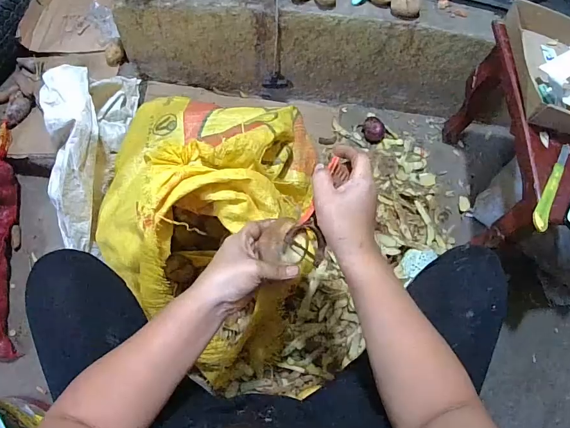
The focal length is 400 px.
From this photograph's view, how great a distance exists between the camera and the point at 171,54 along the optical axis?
927 millimetres

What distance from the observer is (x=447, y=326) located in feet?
1.346

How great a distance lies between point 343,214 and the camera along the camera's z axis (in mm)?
391

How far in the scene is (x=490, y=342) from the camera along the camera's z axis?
16.46 inches

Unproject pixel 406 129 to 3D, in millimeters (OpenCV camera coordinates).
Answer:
(347, -232, 1065)

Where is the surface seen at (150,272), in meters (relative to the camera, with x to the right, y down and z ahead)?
(-0.188, 0.086, 0.532)

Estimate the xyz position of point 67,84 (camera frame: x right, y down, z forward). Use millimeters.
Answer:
(-445, -250, 685)

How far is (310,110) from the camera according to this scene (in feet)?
3.494

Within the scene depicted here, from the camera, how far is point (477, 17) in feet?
2.605

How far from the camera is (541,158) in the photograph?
1.879 ft

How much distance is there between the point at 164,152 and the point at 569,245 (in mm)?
923

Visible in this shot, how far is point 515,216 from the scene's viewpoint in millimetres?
636

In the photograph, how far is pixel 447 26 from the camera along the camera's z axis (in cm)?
78.4
